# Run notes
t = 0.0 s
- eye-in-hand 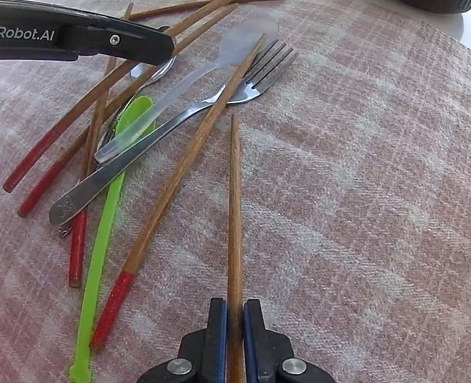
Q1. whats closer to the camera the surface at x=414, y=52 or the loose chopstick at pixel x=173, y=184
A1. loose chopstick at pixel x=173, y=184

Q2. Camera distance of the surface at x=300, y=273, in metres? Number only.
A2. 0.139

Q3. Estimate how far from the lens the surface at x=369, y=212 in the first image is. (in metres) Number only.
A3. 0.147

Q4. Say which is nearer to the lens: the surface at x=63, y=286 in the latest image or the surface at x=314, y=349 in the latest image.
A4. surface at x=314, y=349 in the latest image

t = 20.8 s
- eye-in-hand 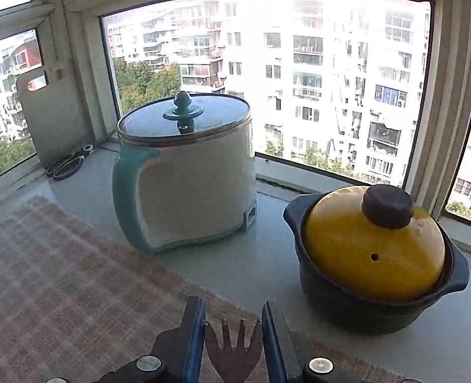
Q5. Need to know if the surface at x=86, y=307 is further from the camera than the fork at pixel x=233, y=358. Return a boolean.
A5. True

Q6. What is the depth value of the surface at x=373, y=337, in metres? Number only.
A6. 0.258

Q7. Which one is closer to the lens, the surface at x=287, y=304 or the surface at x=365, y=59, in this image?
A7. surface at x=287, y=304

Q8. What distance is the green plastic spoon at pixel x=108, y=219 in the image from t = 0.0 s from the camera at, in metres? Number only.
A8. 0.157

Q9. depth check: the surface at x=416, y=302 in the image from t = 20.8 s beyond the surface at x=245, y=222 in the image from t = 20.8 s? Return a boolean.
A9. False

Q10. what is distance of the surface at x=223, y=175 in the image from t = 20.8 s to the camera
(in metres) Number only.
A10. 0.343

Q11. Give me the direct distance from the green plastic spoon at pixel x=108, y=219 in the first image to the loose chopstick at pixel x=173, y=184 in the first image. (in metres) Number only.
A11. 0.041

